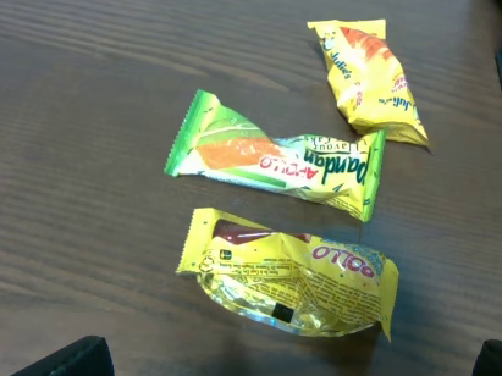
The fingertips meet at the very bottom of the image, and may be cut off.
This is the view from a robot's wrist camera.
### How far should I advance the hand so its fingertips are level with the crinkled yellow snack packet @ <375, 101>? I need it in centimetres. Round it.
19 centimetres

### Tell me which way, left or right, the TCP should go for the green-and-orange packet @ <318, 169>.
right

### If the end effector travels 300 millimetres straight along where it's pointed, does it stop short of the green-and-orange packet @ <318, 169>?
no

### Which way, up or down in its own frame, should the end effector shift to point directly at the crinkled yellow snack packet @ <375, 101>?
up

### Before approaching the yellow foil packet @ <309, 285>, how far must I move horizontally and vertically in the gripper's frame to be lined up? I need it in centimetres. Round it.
1 centimetre right, 4 centimetres down

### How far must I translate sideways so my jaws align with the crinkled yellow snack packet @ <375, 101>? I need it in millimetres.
55 millimetres right

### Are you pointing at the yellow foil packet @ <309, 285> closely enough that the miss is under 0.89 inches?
no

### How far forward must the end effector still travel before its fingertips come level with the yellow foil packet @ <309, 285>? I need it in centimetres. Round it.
8 centimetres

